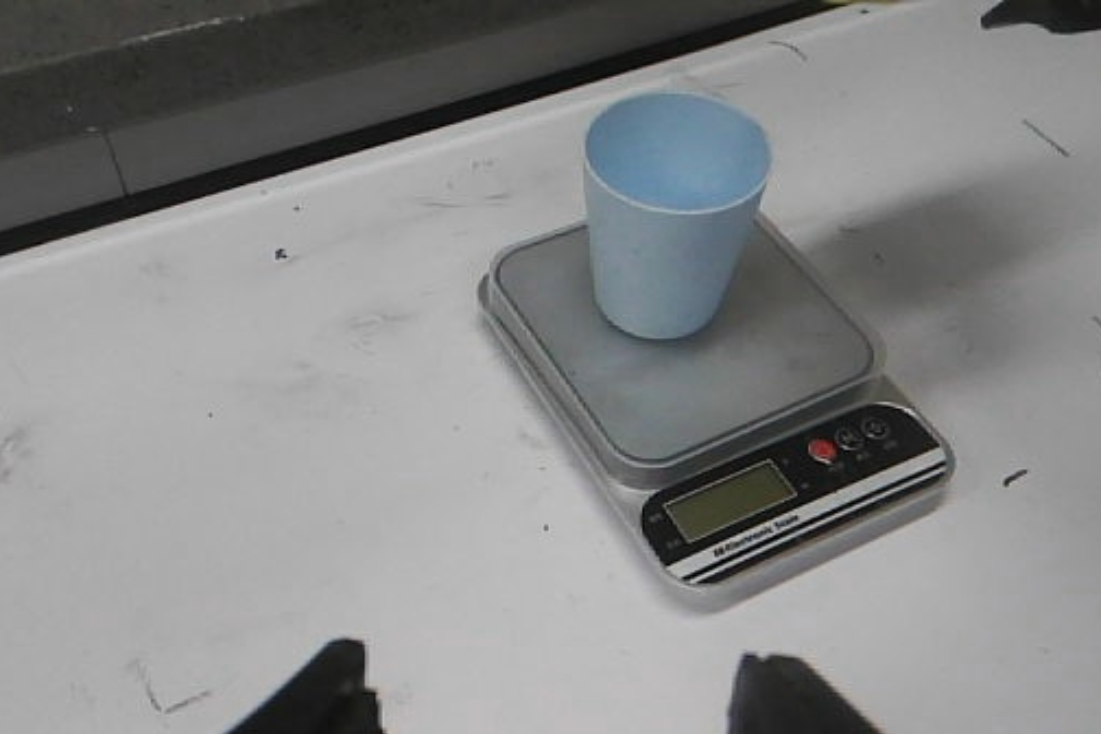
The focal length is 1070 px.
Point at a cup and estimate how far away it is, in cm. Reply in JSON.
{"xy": [676, 164], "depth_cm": 45.8}
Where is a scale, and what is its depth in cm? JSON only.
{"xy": [754, 446], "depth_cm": 46.1}
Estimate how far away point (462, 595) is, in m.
0.439
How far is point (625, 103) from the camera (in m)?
0.439
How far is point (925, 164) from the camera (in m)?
0.619
